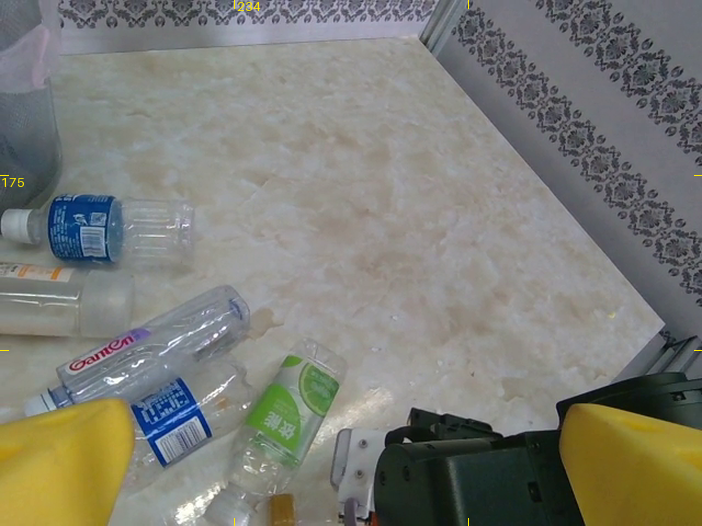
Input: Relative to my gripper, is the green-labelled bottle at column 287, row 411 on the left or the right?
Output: left
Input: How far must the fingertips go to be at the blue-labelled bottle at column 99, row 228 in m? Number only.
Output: 0.361
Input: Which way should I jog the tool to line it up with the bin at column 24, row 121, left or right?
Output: left
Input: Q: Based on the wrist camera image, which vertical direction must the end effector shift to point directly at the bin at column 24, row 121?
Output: up
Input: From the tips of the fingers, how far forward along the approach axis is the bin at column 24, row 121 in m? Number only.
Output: 0.293
